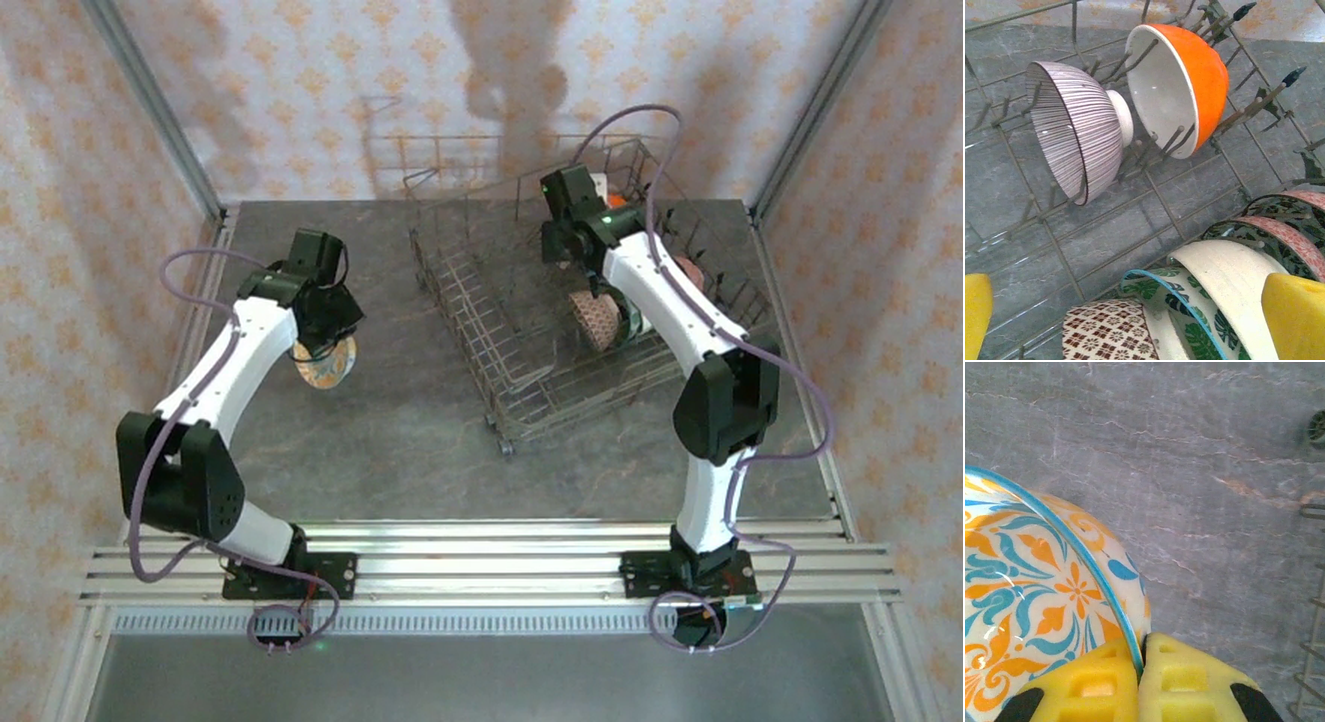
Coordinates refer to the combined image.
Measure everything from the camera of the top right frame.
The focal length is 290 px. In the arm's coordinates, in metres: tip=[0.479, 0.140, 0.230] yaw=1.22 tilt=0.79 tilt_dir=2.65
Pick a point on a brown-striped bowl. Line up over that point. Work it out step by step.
Brown-striped bowl: at (1075, 127)
Where the gripper would land: (1096, 279)
Error right in the picture: about -0.023 m
Error up in the picture: about 0.089 m
Picture right, in the arm's axes = (cos(yaw), sin(yaw)) = (cos(1.22), sin(1.22)) = (0.344, 0.939)
Picture up, in the arm's axes = (-sin(yaw), cos(yaw)) = (-0.939, 0.344)
Move = error right * picture right + error up * picture up = -0.023 * (0.344, 0.939) + 0.089 * (-0.939, 0.344) = (-0.091, 0.009) m
New position = tip + move = (0.479, 0.140) + (-0.091, 0.009) = (0.388, 0.149) m
Length of the move = sqrt((-0.091)^2 + 0.009^2) = 0.091 m
Lined up already (within 0.02 m)? 0.091 >= 0.02, so no
